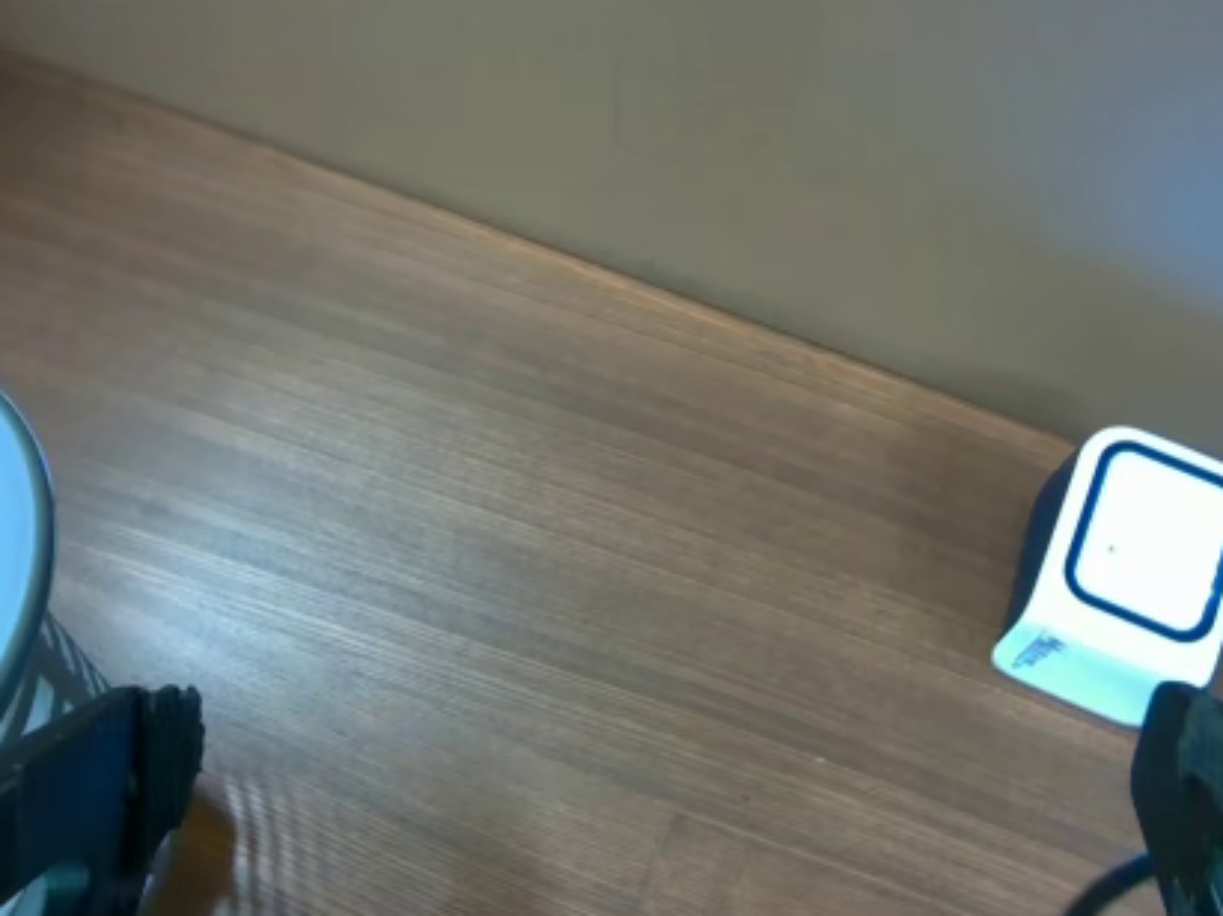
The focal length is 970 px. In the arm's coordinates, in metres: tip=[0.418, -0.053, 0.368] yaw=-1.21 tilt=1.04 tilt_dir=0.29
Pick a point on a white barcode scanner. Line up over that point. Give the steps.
White barcode scanner: pixel (1141, 530)
Spot straight below the gripper: below the picture
Error right in the picture ≈ 0.271 m
Error up in the picture ≈ 0.177 m
Picture right, in the arm's axes = (cos(yaw), sin(yaw)) = (cos(-1.21), sin(-1.21)) = (0.353, -0.936)
Picture up, in the arm's axes = (-sin(yaw), cos(yaw)) = (0.936, 0.353)
Move = error right × picture right + error up × picture up = 0.271 × (0.353, -0.936) + 0.177 × (0.936, 0.353) = (0.261, -0.191) m
Target = tip + move = (0.418, -0.053) + (0.261, -0.191) = (0.679, -0.244) m
Distance to move = √(0.261² + (-0.191)²) = 0.323 m
Lined up to begin with (within 0.02 m)? 0.323 ≥ 0.02, so no
